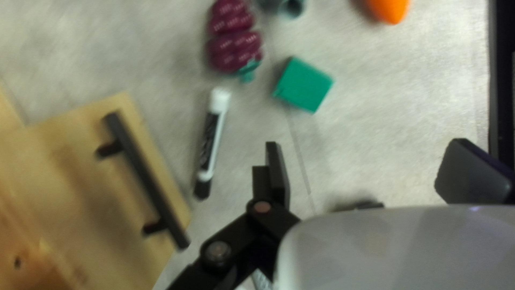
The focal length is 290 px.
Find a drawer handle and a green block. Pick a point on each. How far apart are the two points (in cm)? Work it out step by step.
Drawer handle: at (147, 183), depth ≈ 23.2 cm
Green block: at (304, 84), depth ≈ 23.6 cm
Difference in the image plane ≈ 14.9 cm
Depth difference = 23.6 - 23.2 = 0.4 cm
Straight-line distance = √(difference in the image plane² + depth difference²) = √(14.9² + 0.4²) = 14.9 cm
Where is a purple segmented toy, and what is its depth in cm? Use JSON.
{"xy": [234, 36], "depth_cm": 22.1}
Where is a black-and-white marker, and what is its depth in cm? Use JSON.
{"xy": [212, 144], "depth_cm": 28.4}
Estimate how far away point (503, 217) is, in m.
0.083
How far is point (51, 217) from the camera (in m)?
0.177
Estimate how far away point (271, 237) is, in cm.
10.1
